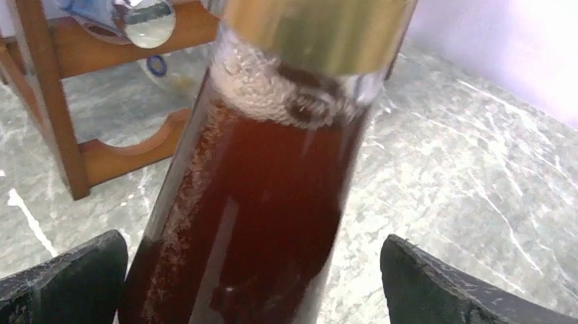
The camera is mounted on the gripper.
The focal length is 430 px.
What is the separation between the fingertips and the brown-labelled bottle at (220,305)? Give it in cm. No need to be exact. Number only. 4
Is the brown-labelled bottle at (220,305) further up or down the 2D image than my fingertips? down
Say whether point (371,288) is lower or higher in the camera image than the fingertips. lower
